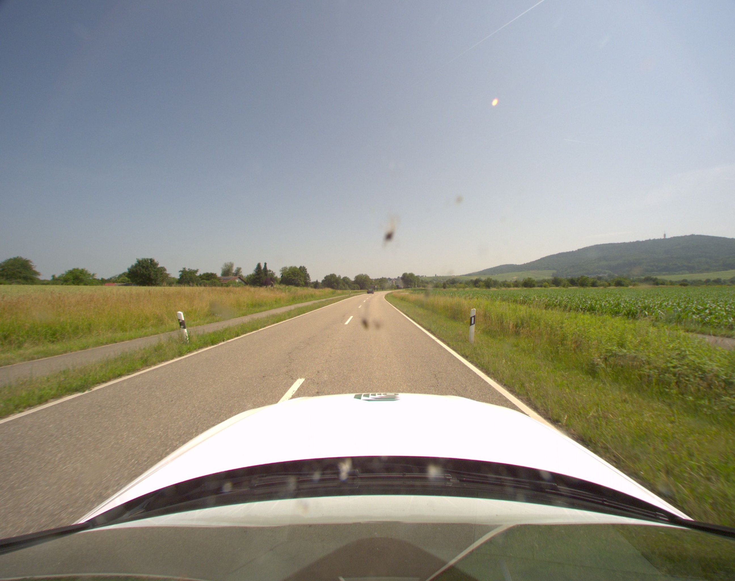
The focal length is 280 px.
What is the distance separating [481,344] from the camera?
6.85 meters

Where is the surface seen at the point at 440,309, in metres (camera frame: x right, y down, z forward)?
(4.10, 1.24, 16.65)

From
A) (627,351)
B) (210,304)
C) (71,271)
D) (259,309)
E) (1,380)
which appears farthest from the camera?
(71,271)

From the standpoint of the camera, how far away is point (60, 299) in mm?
12391

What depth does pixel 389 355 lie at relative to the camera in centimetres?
647

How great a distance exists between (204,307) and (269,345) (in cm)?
1212

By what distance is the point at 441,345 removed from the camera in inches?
297

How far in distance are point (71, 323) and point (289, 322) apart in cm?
752

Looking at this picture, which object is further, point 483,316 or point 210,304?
point 210,304

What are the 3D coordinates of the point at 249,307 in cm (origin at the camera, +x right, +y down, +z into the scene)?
(-1042, 152, 2322)

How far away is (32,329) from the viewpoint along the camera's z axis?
28.2 feet

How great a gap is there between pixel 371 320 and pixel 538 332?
7.48 metres

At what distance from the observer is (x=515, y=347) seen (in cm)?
706

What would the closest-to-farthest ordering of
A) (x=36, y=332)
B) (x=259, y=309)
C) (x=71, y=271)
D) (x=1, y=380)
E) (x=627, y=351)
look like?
(x=627, y=351) < (x=1, y=380) < (x=36, y=332) < (x=259, y=309) < (x=71, y=271)

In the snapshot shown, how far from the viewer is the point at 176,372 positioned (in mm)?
5248

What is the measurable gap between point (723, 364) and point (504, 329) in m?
4.95

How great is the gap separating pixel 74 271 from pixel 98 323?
9083 cm

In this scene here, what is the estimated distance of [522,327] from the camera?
8.96 m

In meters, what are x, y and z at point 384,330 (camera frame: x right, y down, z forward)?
(0.47, 1.55, 10.54)

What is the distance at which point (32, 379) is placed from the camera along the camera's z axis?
4.88 m

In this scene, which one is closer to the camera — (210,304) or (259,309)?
(210,304)

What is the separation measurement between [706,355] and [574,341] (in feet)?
8.02

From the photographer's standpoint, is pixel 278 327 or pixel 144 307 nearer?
pixel 278 327
